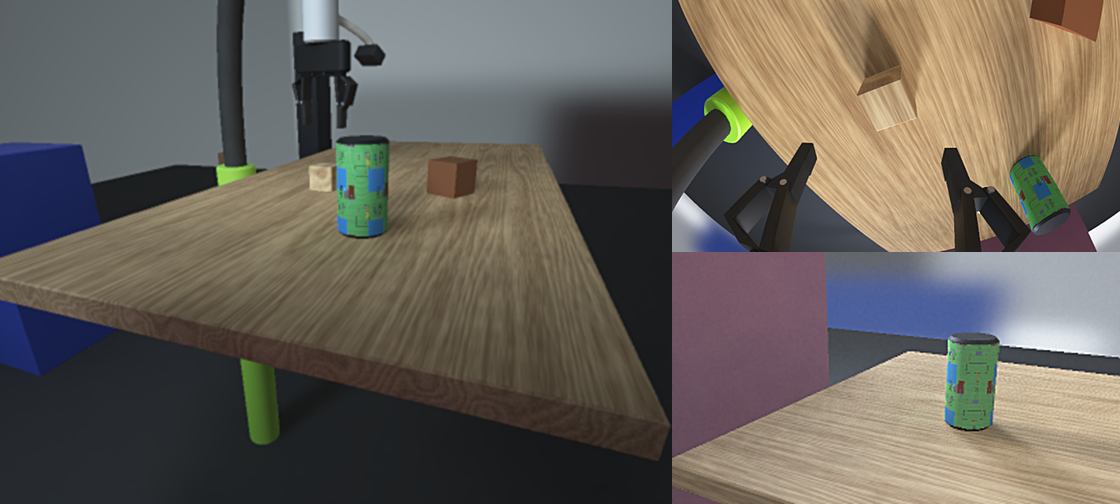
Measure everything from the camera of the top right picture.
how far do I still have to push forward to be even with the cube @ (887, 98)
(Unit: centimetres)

7.1

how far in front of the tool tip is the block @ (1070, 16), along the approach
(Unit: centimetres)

5.4

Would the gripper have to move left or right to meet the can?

right

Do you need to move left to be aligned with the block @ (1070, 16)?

no

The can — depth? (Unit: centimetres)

23.4

